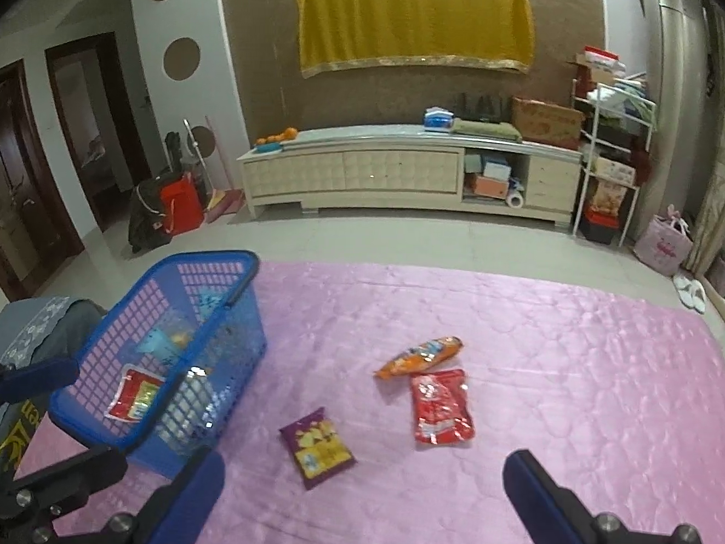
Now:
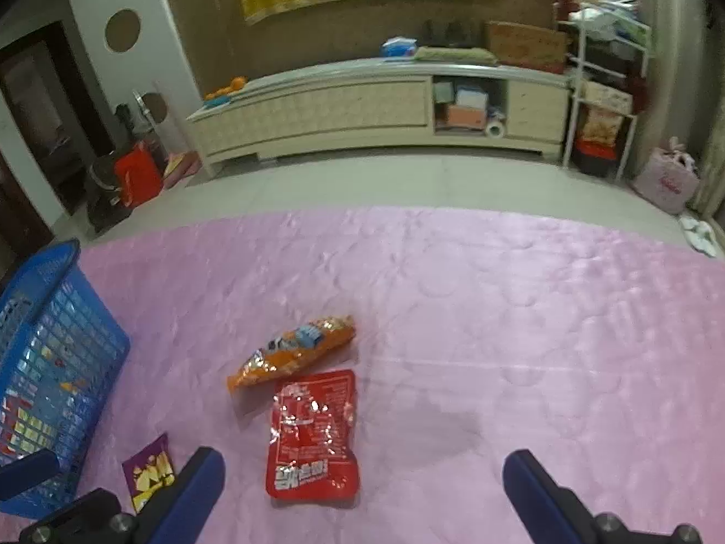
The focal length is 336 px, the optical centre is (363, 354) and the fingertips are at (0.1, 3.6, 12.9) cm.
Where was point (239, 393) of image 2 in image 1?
[381, 382]
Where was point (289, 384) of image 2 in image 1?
[420, 377]
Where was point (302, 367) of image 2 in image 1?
[429, 366]
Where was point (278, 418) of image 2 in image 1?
[415, 396]
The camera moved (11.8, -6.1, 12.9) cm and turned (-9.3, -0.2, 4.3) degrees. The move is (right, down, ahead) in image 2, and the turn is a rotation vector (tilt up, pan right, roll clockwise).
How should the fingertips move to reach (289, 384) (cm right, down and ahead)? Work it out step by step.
In image 1: (420, 377)
Lens distortion: small
Corrected for the turn = (420, 377) rotated by (9.3, 0.2, -4.3) degrees = (421, 318)
Shift in x = 421 - 289 = 132 px
Pixels from centre = 421 - 363 = 58 px
Depth = (focal length · move right - pixels from centre · move ahead) / shift = (336 · 11.8 - 58 · 12.9) / 132 = (3964.8 - 748.2) / 132 = 3216.6 / 132 = 24.4 cm
Right of the camera ≈ -5.5 cm
Down from the camera ≈ 2.2 cm
Offset = (right, down, depth) - fingertips = (-5.5, 2.2, 24.4) - (0.1, 3.6, 12.9) = (-5.6, -1.4, 11.5) cm
Between the fingers? no
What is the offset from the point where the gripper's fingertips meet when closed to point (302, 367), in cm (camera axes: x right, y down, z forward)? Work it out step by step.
In image 1: (429, 366)
Lens distortion: small
Corrected for the turn = (429, 366) rotated by (9.3, 0.2, -4.3) degrees = (429, 306)
Shift in x = 429 - 302 = 127 px
Pixels from centre = 429 - 363 = 66 px
Depth = (focal length · move right - pixels from centre · move ahead) / shift = (336 · 11.8 - 66 · 12.9) / 127 = (3964.8 - 851.4) / 127 = 3113.4 / 127 = 24.5 cm
Right of the camera = (x - centre x) · depth / focal length = (302 - 363) · 24.5 / 336 = -4.4 cm
Down from the camera = (y - centre y) · depth / focal length = (367 - 354) · 24.5 / 336 = 0.9 cm
Offset = (right, down, depth) - fingertips = (-4.4, 0.9, 24.5) - (0.1, 3.6, 12.9) = (-4.5, -2.7, 11.6) cm
Between the fingers? no
